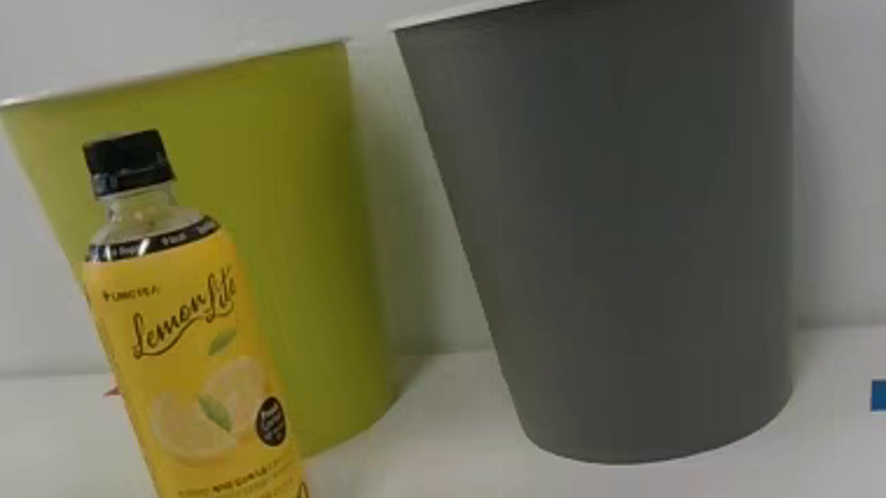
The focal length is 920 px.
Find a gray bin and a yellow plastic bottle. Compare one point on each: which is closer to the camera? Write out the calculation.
Gray bin: at (625, 211), depth ~ 41.6 cm
Yellow plastic bottle: at (199, 379), depth ~ 36.7 cm
Compare the depths: 36.7 < 41.6
Answer: yellow plastic bottle
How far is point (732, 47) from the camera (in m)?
0.398
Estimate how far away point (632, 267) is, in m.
0.428
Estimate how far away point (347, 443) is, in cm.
56.3
